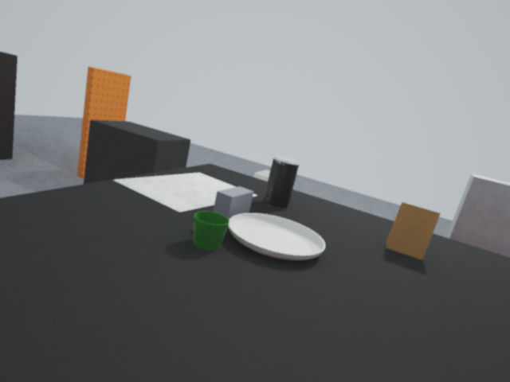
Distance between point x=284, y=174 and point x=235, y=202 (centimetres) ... 19.2
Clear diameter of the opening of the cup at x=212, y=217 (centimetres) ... 5.5
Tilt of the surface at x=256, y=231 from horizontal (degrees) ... 0
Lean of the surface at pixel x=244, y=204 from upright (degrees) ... 0
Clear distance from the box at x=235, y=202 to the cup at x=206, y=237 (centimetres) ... 8.6
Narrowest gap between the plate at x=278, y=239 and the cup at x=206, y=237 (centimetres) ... 2.1
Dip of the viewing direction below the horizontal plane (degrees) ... 14
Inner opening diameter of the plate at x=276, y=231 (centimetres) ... 17.7
